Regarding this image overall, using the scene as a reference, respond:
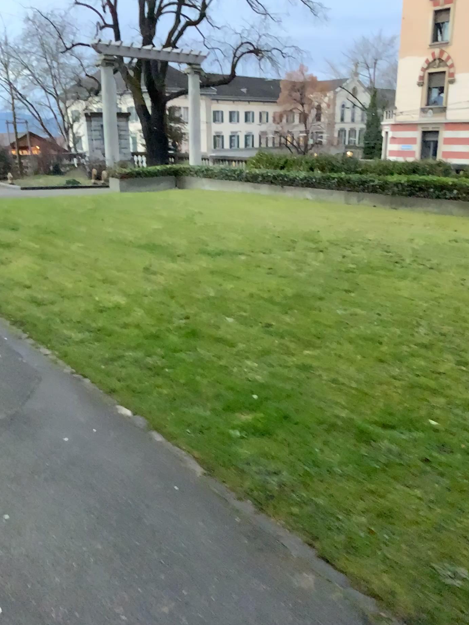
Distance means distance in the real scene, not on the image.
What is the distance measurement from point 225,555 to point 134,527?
40 cm

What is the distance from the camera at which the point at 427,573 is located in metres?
1.93

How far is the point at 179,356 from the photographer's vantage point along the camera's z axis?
3.89 metres

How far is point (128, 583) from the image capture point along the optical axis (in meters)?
1.91

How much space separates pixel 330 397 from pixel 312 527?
1148 mm

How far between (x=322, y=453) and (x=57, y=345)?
2.35 meters

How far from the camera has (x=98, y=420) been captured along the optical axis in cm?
306

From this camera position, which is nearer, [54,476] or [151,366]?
[54,476]

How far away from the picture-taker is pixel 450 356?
12.4ft

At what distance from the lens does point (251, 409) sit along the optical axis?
3.14m

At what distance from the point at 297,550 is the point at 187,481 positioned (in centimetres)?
65

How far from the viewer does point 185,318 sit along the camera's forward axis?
15.3ft

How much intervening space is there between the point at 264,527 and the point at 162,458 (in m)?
0.70

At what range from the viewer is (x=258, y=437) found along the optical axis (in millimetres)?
2852

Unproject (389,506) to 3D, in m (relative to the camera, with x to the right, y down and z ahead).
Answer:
(0.65, 0.82, 2.30)

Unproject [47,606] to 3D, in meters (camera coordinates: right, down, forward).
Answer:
(-0.62, 0.98, 1.81)

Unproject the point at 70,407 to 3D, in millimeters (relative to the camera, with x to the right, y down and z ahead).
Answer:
(-972, 562, 3209)

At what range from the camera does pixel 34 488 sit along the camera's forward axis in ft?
8.00

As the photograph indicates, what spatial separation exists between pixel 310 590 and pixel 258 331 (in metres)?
2.59
